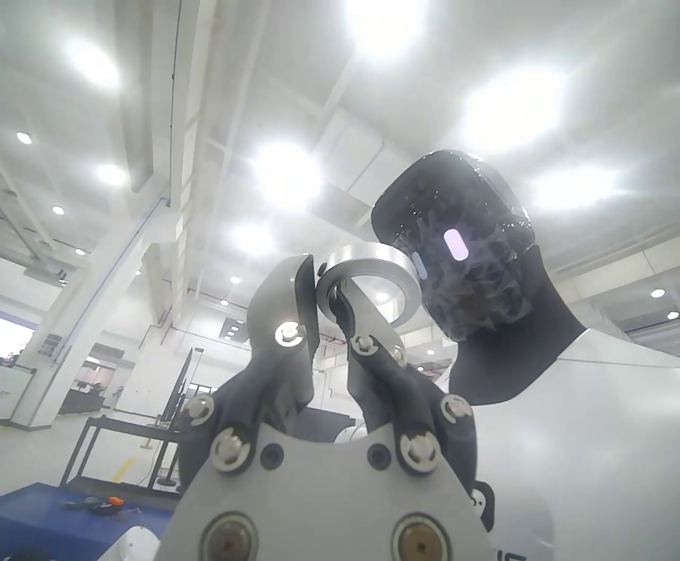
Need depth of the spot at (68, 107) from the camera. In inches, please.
140.6

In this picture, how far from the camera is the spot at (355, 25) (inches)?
102.4

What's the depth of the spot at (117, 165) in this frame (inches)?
175.7

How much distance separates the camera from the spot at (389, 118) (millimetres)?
3300

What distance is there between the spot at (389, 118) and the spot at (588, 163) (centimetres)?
249.1

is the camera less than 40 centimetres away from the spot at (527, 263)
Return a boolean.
true

